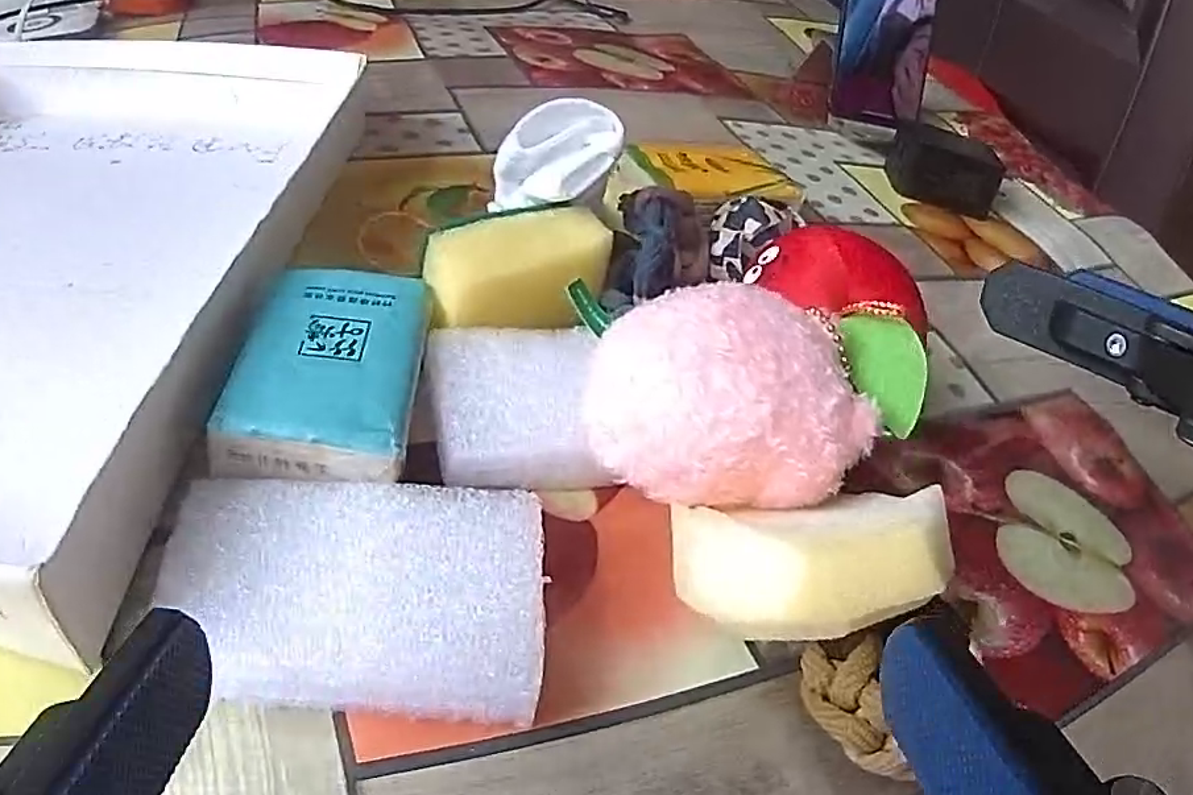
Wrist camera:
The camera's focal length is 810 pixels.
Suppose someone insists the yellow sponge is not closer to the camera than the cream sponge wedge. Are they wrong or right? right
If both were the same real size, which would look bigger in the photo: the yellow sponge or the cream sponge wedge? the cream sponge wedge
Suppose a straight sweep across the picture passes the teal tissue pack and then the cream sponge wedge. Does it end on the right or left side? right
After swapping the white foam block at (x=359, y=603) with the fuzzy pink plush, is the white foam block at (x=359, y=603) on the left or right side of the fuzzy pink plush, as seen by the camera? right
Dragging the white foam block at (x=359, y=603) to the right in the image: away from the centre or toward the centre? toward the centre
With pixel x growing to the right, is the x of the teal tissue pack minus the x of the fuzzy pink plush positive or negative? negative
